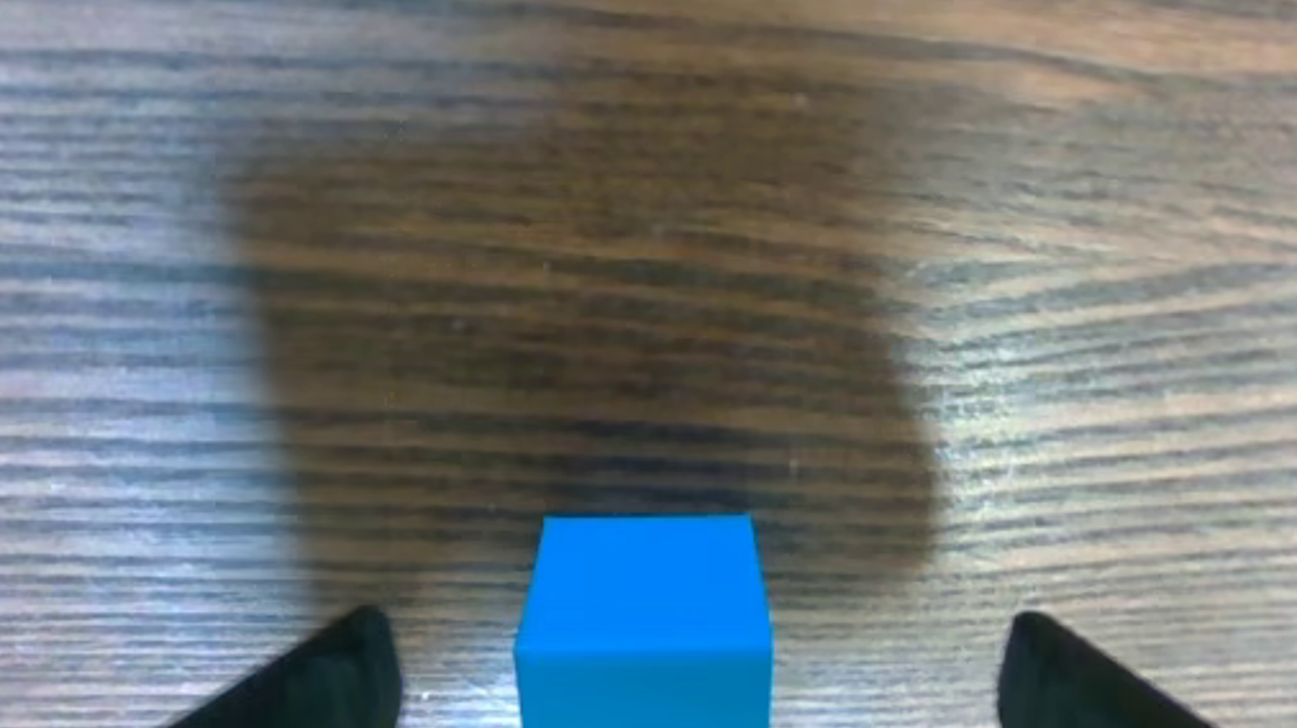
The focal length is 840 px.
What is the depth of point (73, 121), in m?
0.085
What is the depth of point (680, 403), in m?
0.101
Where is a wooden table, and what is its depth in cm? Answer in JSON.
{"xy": [1221, 234], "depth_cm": 9.8}
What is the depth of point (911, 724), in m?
0.088
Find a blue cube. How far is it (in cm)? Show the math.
Position in the image: (647, 667)
Edge pixels: (516, 673), (772, 669)
Size in pixels = √((772 − 516)² + (673 − 669)²) = 256 px
Physical size ≈ 2.5 cm
Distance = focal length × physical size / size in pixels = 840 × 2.5 / 256 = 8.2 cm
